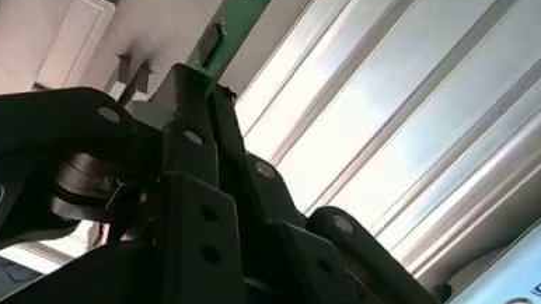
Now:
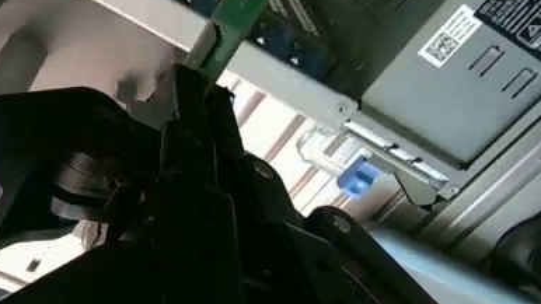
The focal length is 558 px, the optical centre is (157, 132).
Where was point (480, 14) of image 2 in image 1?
out of view
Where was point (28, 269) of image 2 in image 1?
hidden
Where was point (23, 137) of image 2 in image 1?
on the gripper
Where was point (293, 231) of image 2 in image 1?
on the gripper
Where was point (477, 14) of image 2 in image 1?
out of view
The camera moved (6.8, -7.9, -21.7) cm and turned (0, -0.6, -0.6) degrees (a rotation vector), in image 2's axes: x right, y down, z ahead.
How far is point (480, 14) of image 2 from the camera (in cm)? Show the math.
In image 1: out of view, so can't triangulate
Depth ≈ 22.4 cm
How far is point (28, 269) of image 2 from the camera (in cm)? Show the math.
In image 1: hidden, so can't triangulate
Depth ≈ 54.2 cm
